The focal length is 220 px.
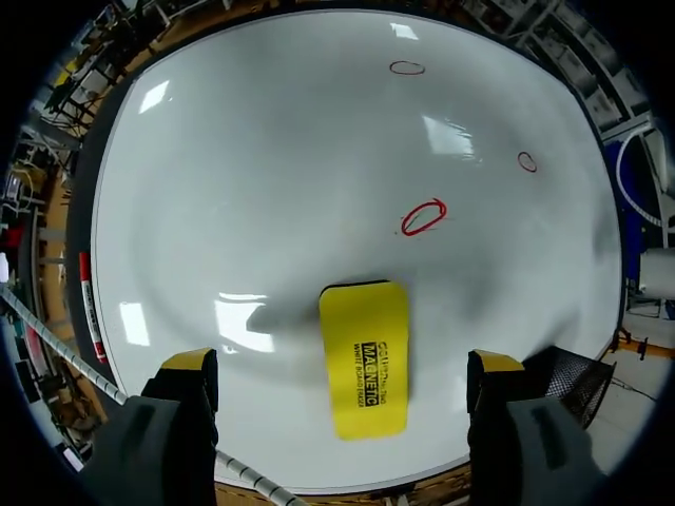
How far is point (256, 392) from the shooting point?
13.8 centimetres

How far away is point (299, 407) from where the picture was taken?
0.456ft

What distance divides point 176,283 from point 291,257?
0.099m

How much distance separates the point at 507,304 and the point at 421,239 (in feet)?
0.333

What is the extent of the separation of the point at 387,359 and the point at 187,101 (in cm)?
28.8

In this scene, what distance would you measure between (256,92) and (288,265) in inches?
6.17

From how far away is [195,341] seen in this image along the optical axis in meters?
0.137

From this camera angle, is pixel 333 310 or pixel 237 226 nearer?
pixel 333 310

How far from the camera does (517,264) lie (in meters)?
0.151

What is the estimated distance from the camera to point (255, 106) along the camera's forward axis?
0.475 feet

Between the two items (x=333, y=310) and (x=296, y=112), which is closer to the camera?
(x=333, y=310)

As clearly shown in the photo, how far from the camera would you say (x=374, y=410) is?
11.6 cm

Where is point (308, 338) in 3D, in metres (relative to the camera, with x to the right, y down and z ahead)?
(-0.023, 0.054, 0.141)

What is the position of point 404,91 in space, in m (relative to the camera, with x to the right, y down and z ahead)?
(0.054, -0.148, 0.151)

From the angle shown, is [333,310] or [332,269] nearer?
[333,310]

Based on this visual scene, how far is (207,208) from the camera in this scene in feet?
0.461

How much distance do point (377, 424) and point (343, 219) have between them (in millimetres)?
140

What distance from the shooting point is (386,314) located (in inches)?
4.73

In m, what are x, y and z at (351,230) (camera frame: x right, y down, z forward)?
(0.006, -0.018, 0.145)

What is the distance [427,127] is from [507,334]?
0.629ft

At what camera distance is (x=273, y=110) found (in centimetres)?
14.5
